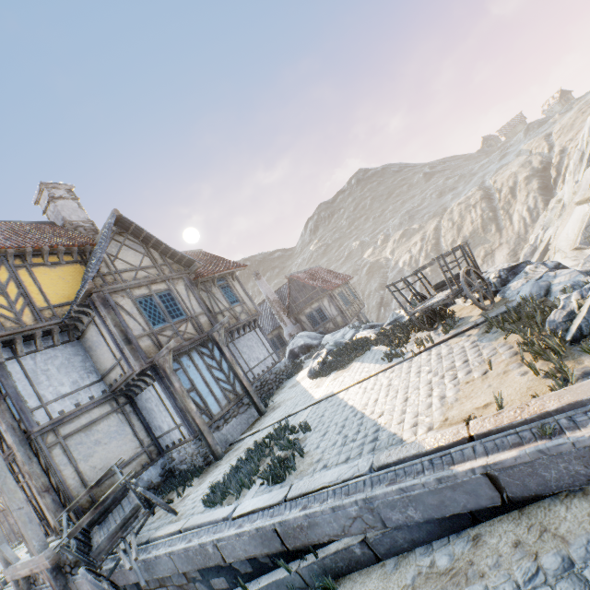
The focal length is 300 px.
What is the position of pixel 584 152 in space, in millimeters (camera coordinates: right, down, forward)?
(27734, -13624, 28219)

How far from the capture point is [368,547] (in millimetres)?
3861

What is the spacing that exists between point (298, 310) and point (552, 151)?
4771cm

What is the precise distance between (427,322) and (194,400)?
8.37 metres

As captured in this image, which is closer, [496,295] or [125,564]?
[125,564]

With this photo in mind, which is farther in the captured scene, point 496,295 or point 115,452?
point 115,452

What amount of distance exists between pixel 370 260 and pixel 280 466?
65600mm

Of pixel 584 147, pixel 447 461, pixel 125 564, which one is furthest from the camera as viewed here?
pixel 584 147

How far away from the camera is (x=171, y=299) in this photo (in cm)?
1212

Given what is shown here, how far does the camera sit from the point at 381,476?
12.8 ft

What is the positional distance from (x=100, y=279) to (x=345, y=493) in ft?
34.2

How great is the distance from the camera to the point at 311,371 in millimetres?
13359

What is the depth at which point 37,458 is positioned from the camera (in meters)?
8.84

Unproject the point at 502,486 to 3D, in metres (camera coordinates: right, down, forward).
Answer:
(2.13, 1.96, 3.02)

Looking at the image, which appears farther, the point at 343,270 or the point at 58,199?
the point at 343,270

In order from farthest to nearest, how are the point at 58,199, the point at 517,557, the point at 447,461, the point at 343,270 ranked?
the point at 343,270 → the point at 58,199 → the point at 447,461 → the point at 517,557

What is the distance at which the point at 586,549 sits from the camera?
2365 millimetres

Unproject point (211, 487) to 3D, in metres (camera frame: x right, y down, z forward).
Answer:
(-2.04, 4.71, 7.23)

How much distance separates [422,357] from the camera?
713cm

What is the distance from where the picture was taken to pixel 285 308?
84.2 feet

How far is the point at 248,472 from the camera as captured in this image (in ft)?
22.5

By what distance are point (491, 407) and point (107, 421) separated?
1159 centimetres

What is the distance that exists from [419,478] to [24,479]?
12.4m
